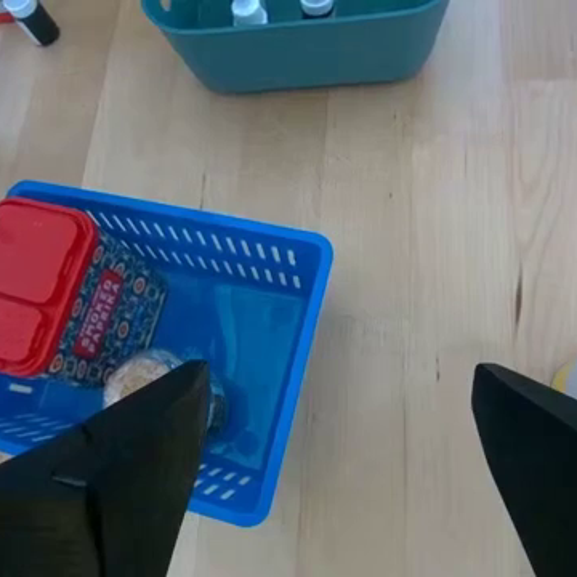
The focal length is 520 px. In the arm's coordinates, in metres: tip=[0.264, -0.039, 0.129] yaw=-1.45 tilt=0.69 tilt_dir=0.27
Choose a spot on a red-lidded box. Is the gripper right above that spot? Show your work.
Red-lidded box: pixel (53, 306)
Where the gripper would land: (351, 432)
Offset right in the picture ≈ -0.106 m
Offset up in the picture ≈ 0.040 m
Picture right, in the arm's axes = (cos(yaw), sin(yaw)) = (cos(-1.45), sin(-1.45)) = (0.121, -0.993)
Picture up, in the arm's axes = (-sin(yaw), cos(yaw)) = (0.993, 0.121)
Move = offset right × picture right + offset up × picture up = -0.106 × (0.121, -0.993) + 0.040 × (0.993, 0.121) = (0.027, 0.110) m
Goal = tip + move = (0.264, -0.039) + (0.027, 0.110) = (0.291, 0.071) m
Distance to move = √(0.027² + 0.110²) = 0.113 m
Lined up (within 0.02 m)? 0.113 ≥ 0.02, so no
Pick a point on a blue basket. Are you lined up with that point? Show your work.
Blue basket: pixel (242, 266)
Where the gripper would land: (351, 432)
Offset right in the picture ≈ -0.047 m
Offset up in the picture ≈ 0.075 m
Picture right, in the arm's axes = (cos(yaw), sin(yaw)) = (cos(-1.45), sin(-1.45)) = (0.121, -0.993)
Picture up, in the arm's axes = (-sin(yaw), cos(yaw)) = (0.993, 0.121)
Move = offset right × picture right + offset up × picture up = -0.047 × (0.121, -0.993) + 0.075 × (0.993, 0.121) = (0.069, 0.056) m
Goal = tip + move = (0.264, -0.039) + (0.069, 0.056) = (0.333, 0.017) m
Distance to move = √(0.069² + 0.056²) = 0.089 m
Lined up (within 0.02 m)? 0.089 ≥ 0.02, so no
